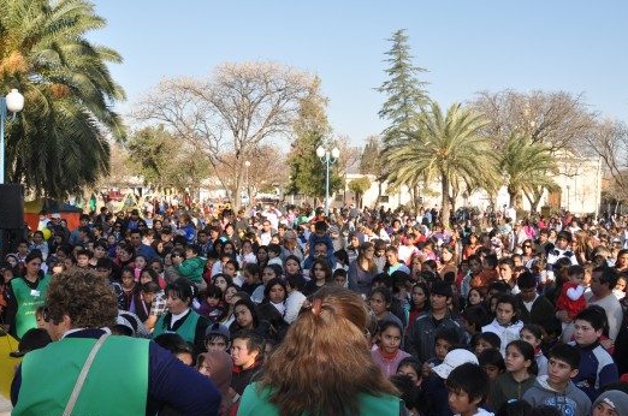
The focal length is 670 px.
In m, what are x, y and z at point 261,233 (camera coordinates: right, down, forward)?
(-1.25, 0.62, 16.13)

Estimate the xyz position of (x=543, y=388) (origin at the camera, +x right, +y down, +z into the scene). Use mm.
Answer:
(1603, 1266, 4697)

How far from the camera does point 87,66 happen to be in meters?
20.8

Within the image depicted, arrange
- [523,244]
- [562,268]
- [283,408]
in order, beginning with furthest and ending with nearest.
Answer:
[523,244] → [562,268] → [283,408]

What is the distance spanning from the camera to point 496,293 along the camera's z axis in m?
7.37

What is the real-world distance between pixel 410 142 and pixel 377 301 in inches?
851

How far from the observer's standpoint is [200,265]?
10622 mm

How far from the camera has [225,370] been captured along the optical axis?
4519mm

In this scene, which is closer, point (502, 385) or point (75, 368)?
point (75, 368)

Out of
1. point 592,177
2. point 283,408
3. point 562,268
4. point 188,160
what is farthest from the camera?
point 592,177

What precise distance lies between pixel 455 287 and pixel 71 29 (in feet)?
48.6

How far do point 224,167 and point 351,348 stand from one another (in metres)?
54.8

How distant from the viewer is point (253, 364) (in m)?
4.81

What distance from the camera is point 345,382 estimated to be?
6.69ft

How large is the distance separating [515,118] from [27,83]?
3863cm

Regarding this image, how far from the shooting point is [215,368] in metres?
4.47

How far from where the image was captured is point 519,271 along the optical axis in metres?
10.4

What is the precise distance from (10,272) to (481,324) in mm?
6407

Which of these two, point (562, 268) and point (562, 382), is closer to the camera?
point (562, 382)

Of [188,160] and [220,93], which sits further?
[188,160]

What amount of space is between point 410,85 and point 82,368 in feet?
159

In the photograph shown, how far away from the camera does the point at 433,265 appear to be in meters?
11.0

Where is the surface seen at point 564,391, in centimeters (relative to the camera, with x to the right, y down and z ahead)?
(174, 127, 466)
